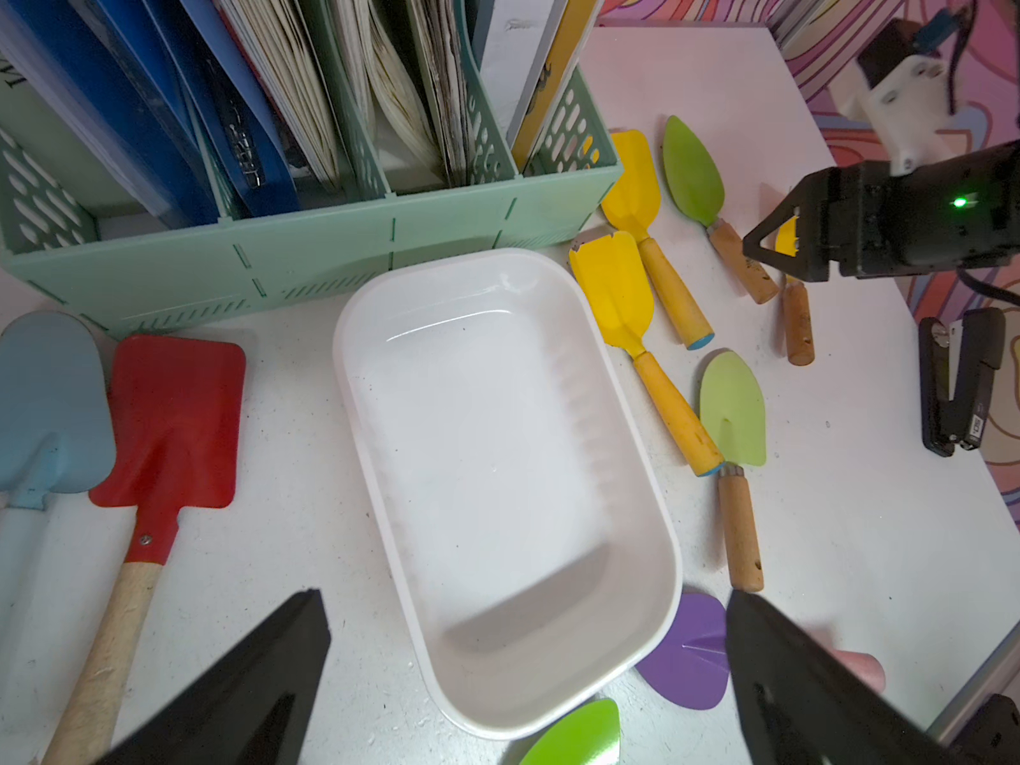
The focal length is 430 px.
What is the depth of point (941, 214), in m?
0.25
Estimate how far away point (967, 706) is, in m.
0.39
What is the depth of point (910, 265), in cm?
27.5
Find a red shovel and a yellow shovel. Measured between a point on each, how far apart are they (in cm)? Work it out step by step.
Red shovel: pixel (178, 380), depth ~ 25.1 cm
Yellow shovel: pixel (607, 266), depth ~ 37.1 cm
Gap in the image plane ~ 29.1 cm
Depth gap = 37.1 - 25.1 = 12.0 cm
Distance = sqrt(gap in the image plane**2 + depth gap**2) = sqrt(29.1**2 + 12.0**2) = 31.5 cm
